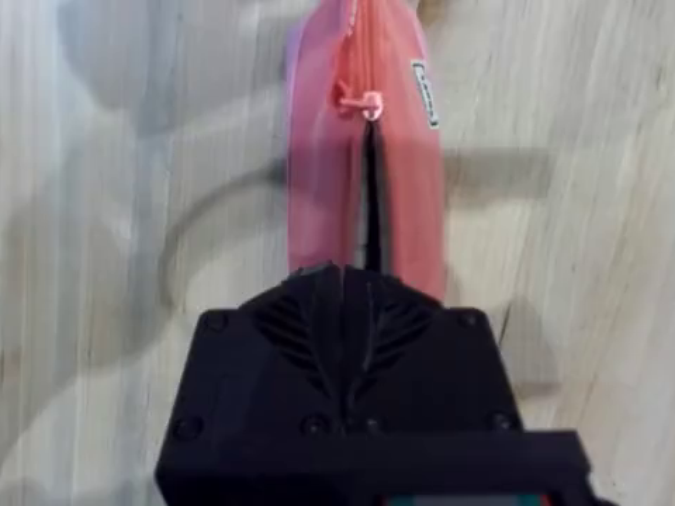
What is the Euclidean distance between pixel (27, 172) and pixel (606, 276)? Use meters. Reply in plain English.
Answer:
The 3D distance between pixel (27, 172) and pixel (606, 276) comes to 0.375m.
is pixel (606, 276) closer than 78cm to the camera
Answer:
Yes.
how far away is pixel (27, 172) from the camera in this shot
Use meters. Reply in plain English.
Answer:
Along the camera's viewing axis, pixel (27, 172) is 0.329m out.
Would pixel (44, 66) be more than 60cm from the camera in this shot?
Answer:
No.
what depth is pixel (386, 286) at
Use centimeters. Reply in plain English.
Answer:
From the lens, pixel (386, 286) is about 17.4cm away.
